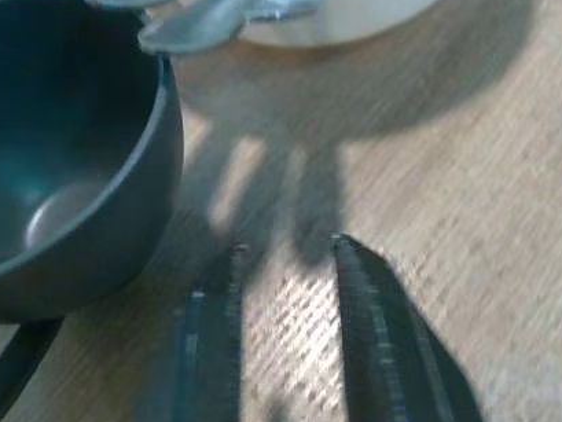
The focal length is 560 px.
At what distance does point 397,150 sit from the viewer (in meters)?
0.190

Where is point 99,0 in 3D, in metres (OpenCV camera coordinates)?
(-0.048, -0.055, 0.142)

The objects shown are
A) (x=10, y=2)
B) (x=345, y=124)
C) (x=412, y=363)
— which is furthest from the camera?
(x=345, y=124)

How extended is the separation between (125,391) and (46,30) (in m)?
0.110

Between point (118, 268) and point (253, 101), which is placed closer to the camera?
point (118, 268)

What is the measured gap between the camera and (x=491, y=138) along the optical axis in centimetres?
18.7

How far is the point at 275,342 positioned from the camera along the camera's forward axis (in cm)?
16.6

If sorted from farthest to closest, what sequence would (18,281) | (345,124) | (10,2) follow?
(345,124) > (10,2) > (18,281)

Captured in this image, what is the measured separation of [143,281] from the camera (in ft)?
0.586

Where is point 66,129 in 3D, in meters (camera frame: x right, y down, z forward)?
(-0.071, -0.027, 0.181)

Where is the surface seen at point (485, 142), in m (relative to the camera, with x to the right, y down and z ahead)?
(0.066, -0.022, 0.187)

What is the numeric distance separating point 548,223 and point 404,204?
0.134ft

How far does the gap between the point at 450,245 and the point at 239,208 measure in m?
0.067

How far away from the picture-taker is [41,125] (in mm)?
179

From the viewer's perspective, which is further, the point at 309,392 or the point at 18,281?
the point at 309,392

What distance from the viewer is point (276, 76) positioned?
8.35 inches

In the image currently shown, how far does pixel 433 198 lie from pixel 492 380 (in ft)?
0.182

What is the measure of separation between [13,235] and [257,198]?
0.080m

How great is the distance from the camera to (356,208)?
182 millimetres

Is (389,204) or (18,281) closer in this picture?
(18,281)

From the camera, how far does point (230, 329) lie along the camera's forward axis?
0.080 meters

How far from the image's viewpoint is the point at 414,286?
0.546 ft
